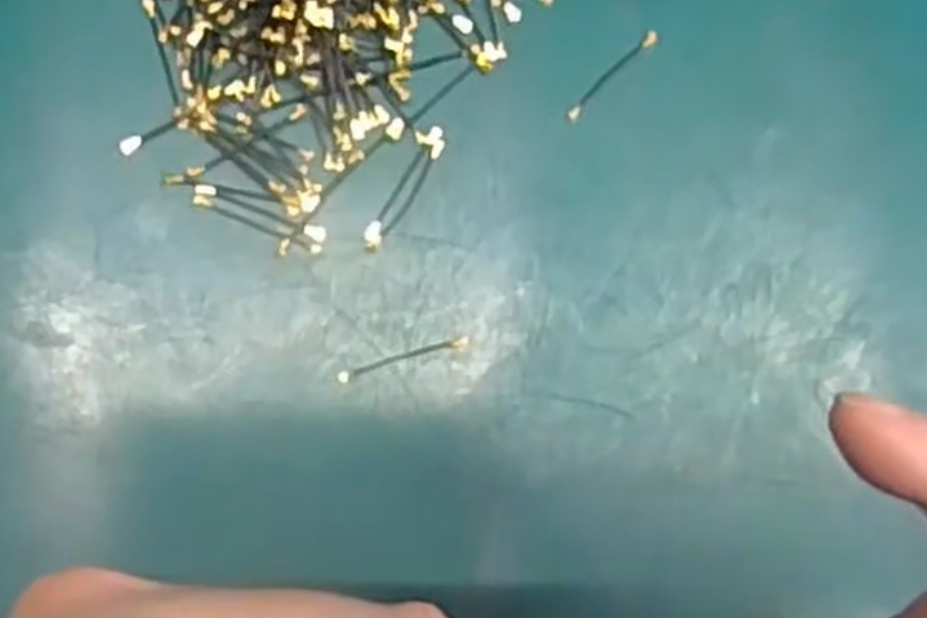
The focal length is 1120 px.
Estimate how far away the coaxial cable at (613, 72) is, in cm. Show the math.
Endpoints: (566, 119), (657, 32)
Real size ≈ 2.7 cm
Size in the image = √((657 - 566)² + (119 - 32)²) = 126 px
Depth = focal length × real size / size in the image = 1120 × 2.7 / 126 = 24.0 cm
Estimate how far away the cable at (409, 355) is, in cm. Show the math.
Endpoints: (336, 378), (469, 341)
Real size ≈ 2.8 cm
Size in the image = √((469 - 336)² + (378 - 341)²) = 138 px
Depth = focal length × real size / size in the image = 1120 × 2.8 / 138 = 22.7 cm
